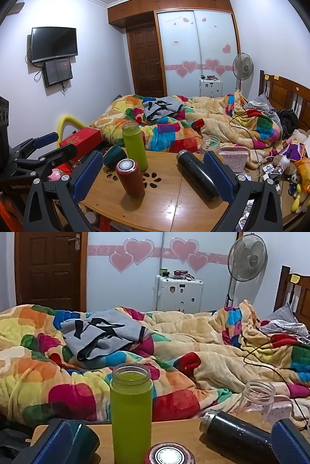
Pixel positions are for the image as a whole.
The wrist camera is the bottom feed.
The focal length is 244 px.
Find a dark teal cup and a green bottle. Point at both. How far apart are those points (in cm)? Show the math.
Dark teal cup: at (81, 446), depth ≈ 34.7 cm
Green bottle: at (131, 418), depth ≈ 33.2 cm
Offset in the image plane ≈ 10.4 cm
Depth offset = 34.7 − 33.2 = 1.5 cm
Straight-line distance = √(offset in the image plane² + depth offset²) = √(10.4² + 1.5²) = 10.5 cm
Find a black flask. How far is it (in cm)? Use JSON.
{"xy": [240, 442], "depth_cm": 40.8}
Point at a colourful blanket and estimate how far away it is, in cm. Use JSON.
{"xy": [133, 349], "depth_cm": 93.0}
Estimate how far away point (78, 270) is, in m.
2.531
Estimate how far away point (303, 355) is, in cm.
88.7
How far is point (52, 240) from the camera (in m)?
2.307
